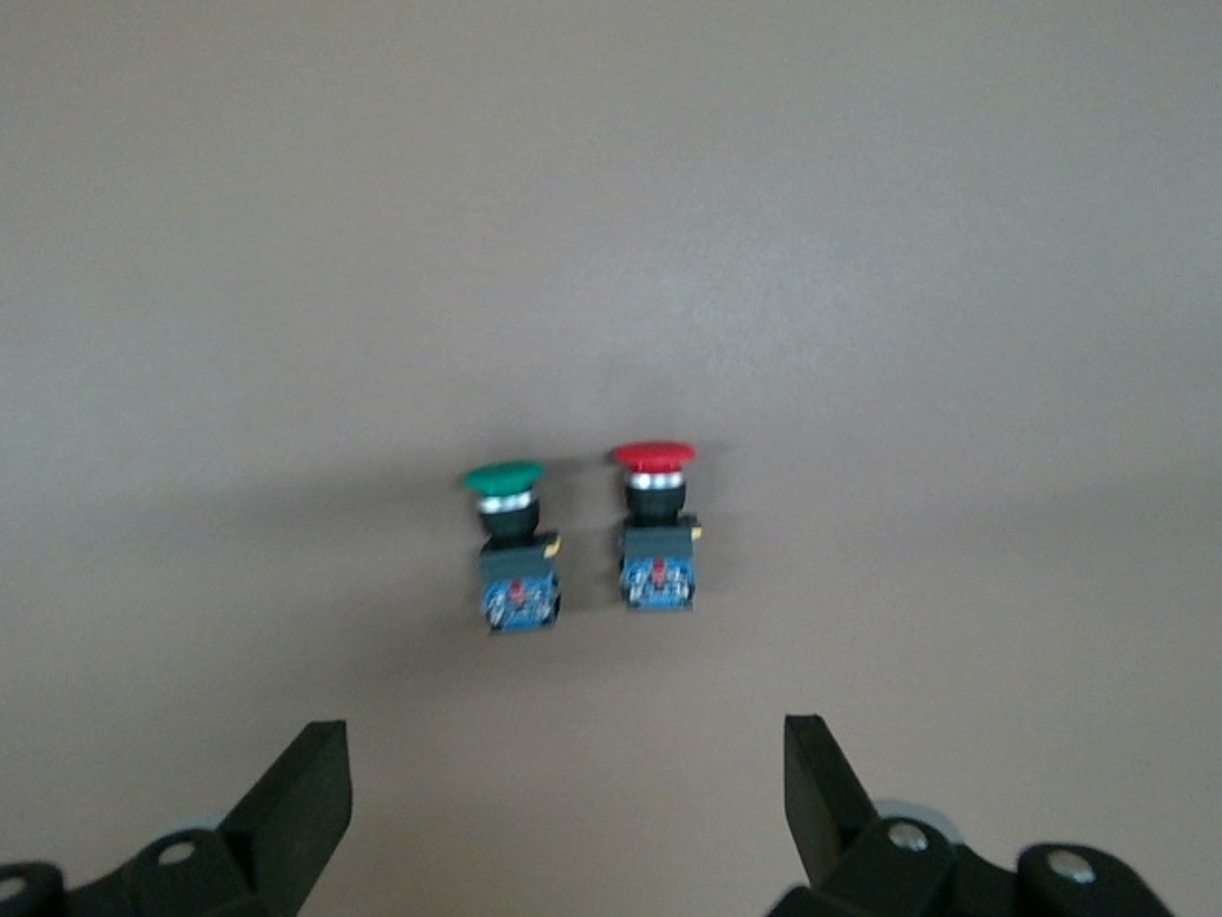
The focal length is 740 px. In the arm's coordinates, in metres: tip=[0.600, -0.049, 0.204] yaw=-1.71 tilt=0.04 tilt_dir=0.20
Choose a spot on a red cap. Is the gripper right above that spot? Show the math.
Red cap: at (642, 457)
Going straight down, the gripper lands at: (595, 544)
Offset right in the picture ≈ 0.023 m
Offset up in the picture ≈ 0.047 m
Picture right, in the arm's axes = (cos(yaw), sin(yaw)) = (cos(-1.71), sin(-1.71)) = (-0.139, -0.990)
Picture up, in the arm's axes = (-sin(yaw), cos(yaw)) = (0.990, -0.139)
Move = offset right × picture right + offset up × picture up = 0.023 × (-0.139, -0.990) + 0.047 × (0.990, -0.139) = (0.043, -0.029) m
Goal = tip + move = (0.600, -0.049) + (0.043, -0.029) = (0.643, -0.078) m
Distance to move = √(0.043² + (-0.029)²) = 0.052 m
Lined up (within 0.02 m)? 0.052 ≥ 0.02, so no
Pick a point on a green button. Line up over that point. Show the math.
Green button: at (506, 478)
Going straight down, the gripper lands at: (595, 544)
Offset right in the picture ≈ -0.040 m
Offset up in the picture ≈ 0.037 m
Picture right, in the arm's axes = (cos(yaw), sin(yaw)) = (cos(-1.71), sin(-1.71)) = (-0.139, -0.990)
Picture up, in the arm's axes = (-sin(yaw), cos(yaw)) = (0.990, -0.139)
Move = offset right × picture right + offset up × picture up = -0.040 × (-0.139, -0.990) + 0.037 × (0.990, -0.139) = (0.042, 0.034) m
Goal = tip + move = (0.600, -0.049) + (0.042, 0.034) = (0.642, -0.015) m
Distance to move = √(0.042² + 0.034²) = 0.054 m
Lined up already (within 0.02 m)? 0.054 ≥ 0.02, so no
